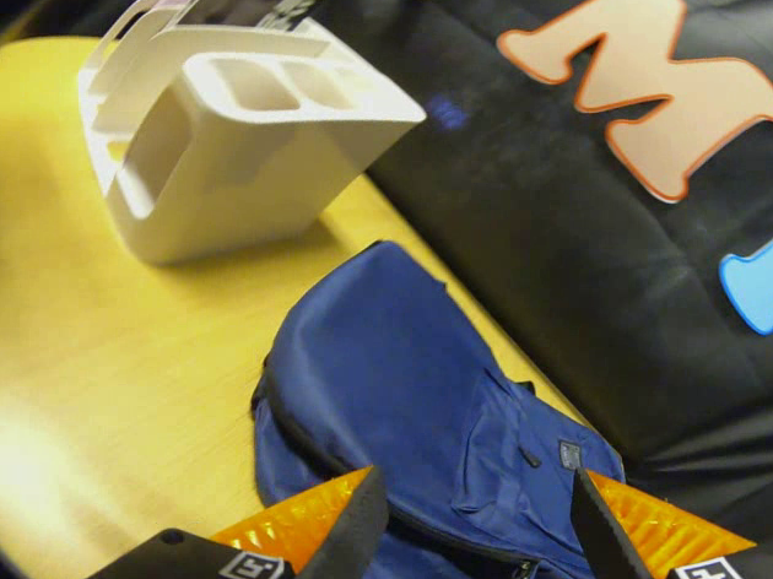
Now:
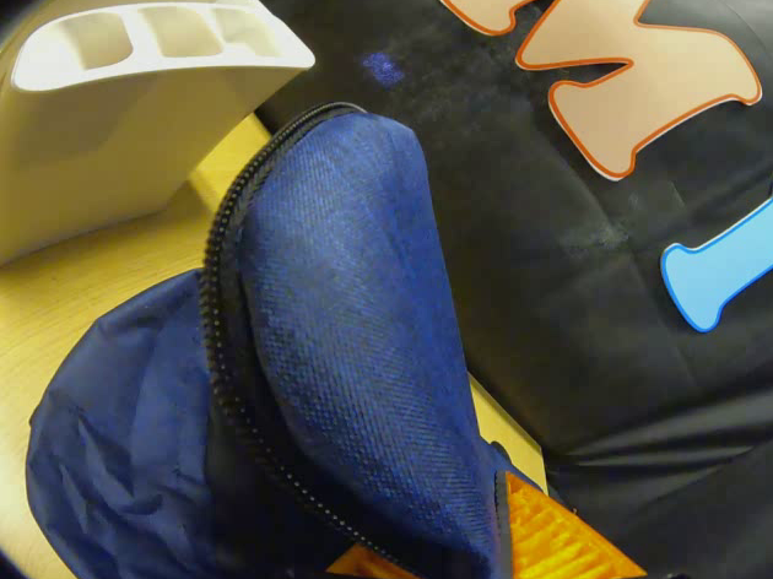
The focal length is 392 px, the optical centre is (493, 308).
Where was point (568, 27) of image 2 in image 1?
[614, 71]
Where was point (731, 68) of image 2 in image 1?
[757, 90]
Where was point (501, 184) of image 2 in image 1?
[576, 213]
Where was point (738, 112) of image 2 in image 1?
[770, 131]
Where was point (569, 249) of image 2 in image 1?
[637, 267]
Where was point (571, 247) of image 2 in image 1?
[638, 265]
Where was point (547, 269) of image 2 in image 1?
[622, 285]
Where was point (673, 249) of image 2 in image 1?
[728, 260]
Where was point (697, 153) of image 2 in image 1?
[739, 172]
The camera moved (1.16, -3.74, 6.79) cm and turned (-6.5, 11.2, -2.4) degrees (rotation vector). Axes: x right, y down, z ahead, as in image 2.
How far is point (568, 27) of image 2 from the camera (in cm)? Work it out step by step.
In image 1: (614, 71)
Lens distortion: too large to triangulate
Depth ≈ 33.3 cm
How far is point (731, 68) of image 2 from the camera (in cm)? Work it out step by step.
In image 1: (757, 90)
Lens distortion: too large to triangulate
Depth ≈ 33.5 cm
